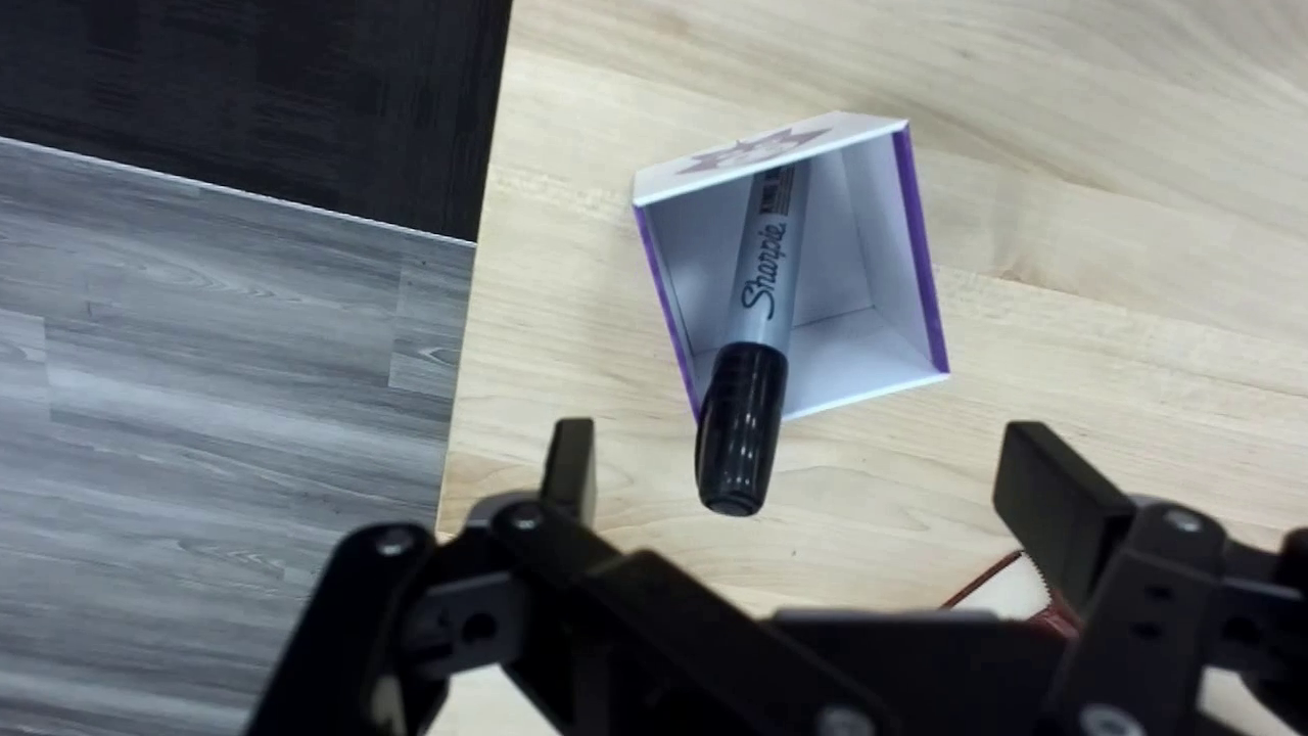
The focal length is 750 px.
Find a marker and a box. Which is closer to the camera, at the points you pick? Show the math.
Marker: pixel (747, 386), depth ≈ 22.1 cm
Box: pixel (865, 354), depth ≈ 26.2 cm
Depths: 22.1 < 26.2
Answer: marker
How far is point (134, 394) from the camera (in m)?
1.23
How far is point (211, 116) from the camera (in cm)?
106.8
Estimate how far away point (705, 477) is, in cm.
21.2
